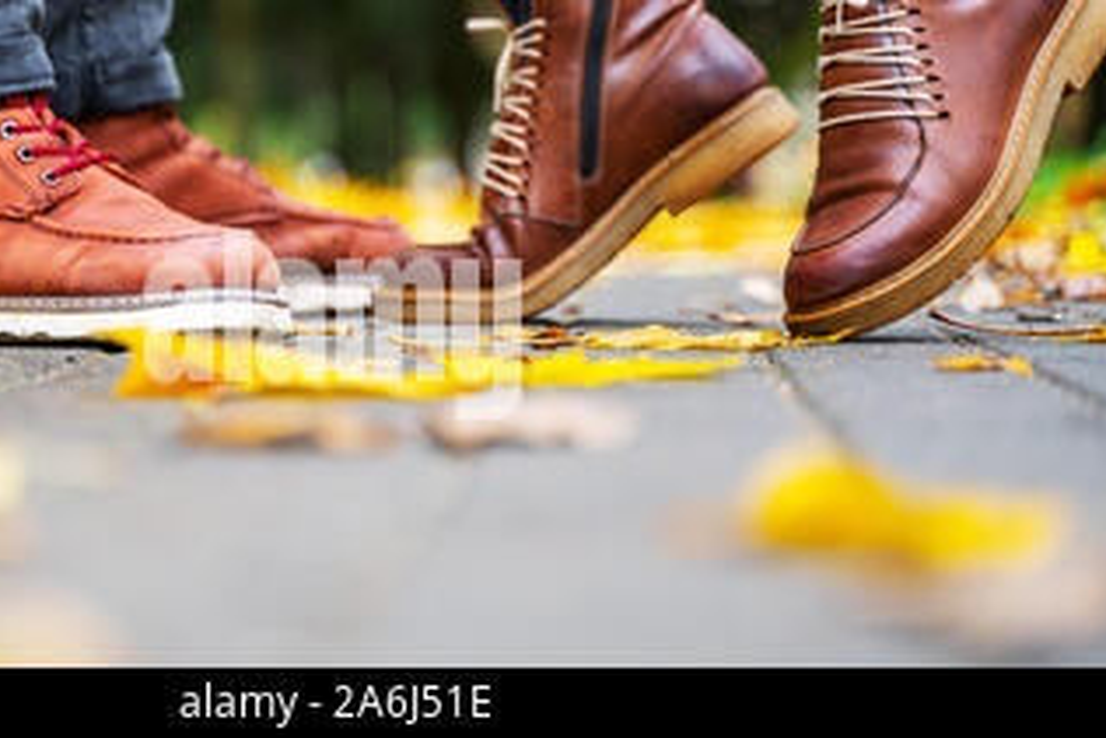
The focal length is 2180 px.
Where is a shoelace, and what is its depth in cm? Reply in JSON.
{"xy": [512, 103], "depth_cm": 147.7}
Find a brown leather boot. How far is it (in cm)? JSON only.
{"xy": [22, 232], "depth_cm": 135.9}
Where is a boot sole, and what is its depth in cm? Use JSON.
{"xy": [47, 313], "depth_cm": 133.1}
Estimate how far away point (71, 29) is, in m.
1.60
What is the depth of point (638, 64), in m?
1.41
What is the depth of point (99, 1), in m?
1.61
